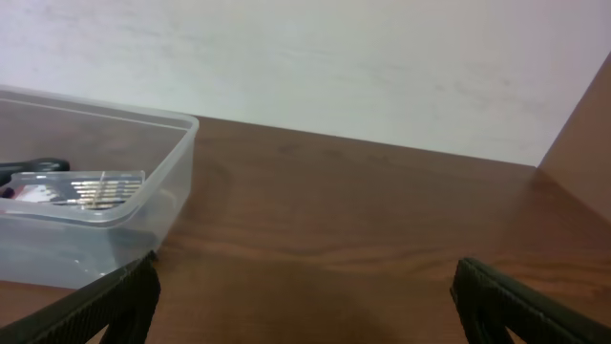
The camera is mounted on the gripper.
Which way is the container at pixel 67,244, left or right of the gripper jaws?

Left

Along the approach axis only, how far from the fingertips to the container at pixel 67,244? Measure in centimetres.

10.8 centimetres

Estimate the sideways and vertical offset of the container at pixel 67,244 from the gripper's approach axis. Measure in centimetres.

17.2 centimetres to the left, 7.0 centimetres down

